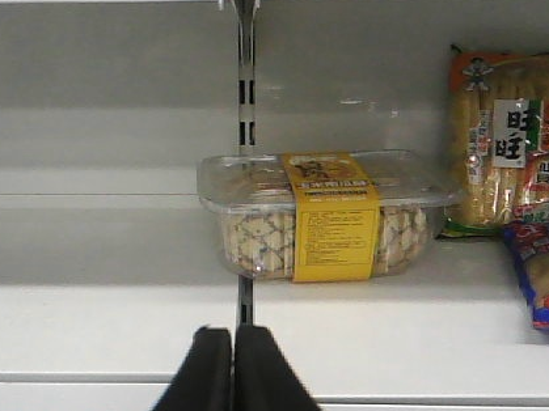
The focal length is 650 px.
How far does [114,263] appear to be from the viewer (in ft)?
2.163

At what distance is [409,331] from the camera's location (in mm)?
534

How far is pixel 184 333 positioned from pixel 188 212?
0.271 metres

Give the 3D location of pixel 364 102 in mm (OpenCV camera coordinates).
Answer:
(105, -119, 760)

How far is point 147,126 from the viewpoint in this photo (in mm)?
769

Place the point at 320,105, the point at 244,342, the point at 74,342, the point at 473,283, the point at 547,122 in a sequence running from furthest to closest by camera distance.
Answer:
the point at 320,105 → the point at 547,122 → the point at 473,283 → the point at 74,342 → the point at 244,342

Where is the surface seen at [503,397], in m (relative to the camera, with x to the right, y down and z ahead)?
(0.160, 0.134, 0.465)

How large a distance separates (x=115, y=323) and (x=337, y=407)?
8.10 inches

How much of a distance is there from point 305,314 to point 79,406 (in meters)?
0.201

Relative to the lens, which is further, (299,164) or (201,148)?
(201,148)

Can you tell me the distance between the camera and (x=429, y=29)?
28.69 inches

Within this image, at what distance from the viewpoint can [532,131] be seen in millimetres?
701

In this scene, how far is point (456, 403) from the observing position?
1.536ft

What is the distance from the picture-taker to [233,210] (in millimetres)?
573

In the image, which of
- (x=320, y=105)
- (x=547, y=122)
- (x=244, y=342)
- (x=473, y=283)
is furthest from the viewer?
(x=320, y=105)

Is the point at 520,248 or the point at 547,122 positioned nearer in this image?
the point at 520,248

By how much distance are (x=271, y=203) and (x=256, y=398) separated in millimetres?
490

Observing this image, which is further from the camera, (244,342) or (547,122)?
(547,122)

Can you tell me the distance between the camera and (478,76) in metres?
0.707

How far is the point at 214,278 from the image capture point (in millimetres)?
627

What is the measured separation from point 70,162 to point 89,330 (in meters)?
0.307

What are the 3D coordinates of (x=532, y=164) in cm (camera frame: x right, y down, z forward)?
(27.1, -4.3, 70.4)

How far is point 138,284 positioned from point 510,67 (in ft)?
1.468
